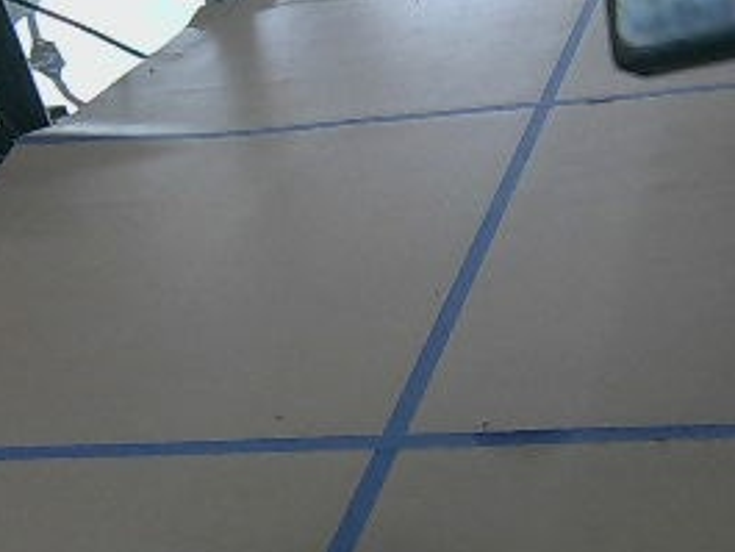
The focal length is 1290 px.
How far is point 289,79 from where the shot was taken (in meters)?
1.046

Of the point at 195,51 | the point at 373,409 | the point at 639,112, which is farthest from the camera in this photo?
the point at 195,51

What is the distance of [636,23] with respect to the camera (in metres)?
0.175

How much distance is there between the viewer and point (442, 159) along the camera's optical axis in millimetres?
823

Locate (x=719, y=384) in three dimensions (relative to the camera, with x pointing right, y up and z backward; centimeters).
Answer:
(14.6, -4.5, -52.1)

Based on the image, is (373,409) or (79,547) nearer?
(79,547)

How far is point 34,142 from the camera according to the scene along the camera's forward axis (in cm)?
102.2

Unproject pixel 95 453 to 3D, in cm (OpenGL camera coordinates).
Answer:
(-11.9, -7.9, -58.2)

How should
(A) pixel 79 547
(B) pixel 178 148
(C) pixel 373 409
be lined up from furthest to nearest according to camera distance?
(B) pixel 178 148 > (C) pixel 373 409 > (A) pixel 79 547

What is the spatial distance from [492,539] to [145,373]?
9.50 inches

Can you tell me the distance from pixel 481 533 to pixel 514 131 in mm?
423

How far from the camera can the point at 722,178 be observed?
0.708m

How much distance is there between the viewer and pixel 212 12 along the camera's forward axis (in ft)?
4.253

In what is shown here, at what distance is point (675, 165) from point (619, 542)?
1.136 feet

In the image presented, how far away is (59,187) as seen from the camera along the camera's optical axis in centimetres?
91.8

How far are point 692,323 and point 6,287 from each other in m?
0.410

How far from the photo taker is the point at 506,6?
1.119 m

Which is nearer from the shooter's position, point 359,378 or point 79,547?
point 79,547

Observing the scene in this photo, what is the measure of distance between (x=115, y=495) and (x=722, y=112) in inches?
17.99

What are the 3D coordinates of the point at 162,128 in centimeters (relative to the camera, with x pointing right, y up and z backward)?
(-15.2, 10.9, -99.7)

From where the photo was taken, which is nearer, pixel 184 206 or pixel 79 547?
pixel 79 547

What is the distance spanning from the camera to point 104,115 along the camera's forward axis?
1053mm

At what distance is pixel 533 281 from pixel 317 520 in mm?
201
